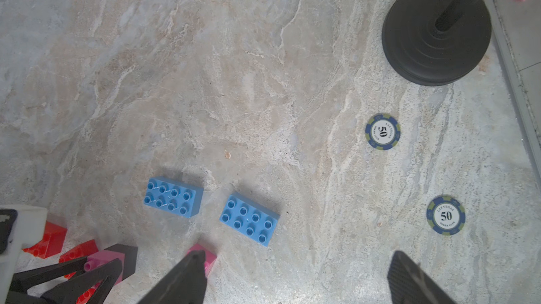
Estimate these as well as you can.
**In gripper terms, how much left/right and up/down until the tool tip points at the black stand located at <435, 38>? Report lengths in centimetres.**
right 15.5 and up 6.3

**How far the fingers are from the blue brick located at <245, 215>? Report lengths in centimetres. Digits only.**
18.2

**For the pink brick located at <211, 257>, what's the left/right correction for the gripper? Report lengths in centimetres.**
left 10.4

**I need the approach-axis distance from the fingertips to the pink brick located at <211, 257>. Report lengths in centimetres. Digits only.**
12.3

